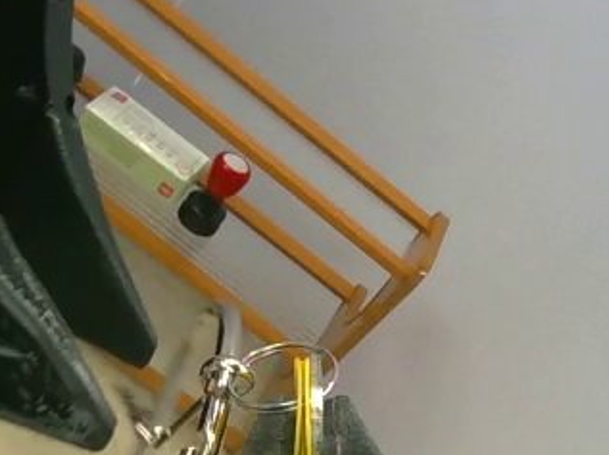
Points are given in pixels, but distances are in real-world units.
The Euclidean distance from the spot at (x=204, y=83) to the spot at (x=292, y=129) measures 8.1 centimeters.
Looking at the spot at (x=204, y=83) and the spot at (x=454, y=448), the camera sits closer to the spot at (x=204, y=83).
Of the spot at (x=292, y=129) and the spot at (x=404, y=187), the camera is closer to the spot at (x=292, y=129).
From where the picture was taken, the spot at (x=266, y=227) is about 75.7 centimeters away.
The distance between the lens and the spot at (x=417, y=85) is 76.6 centimeters.
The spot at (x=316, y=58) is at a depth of 84.4 centimeters.
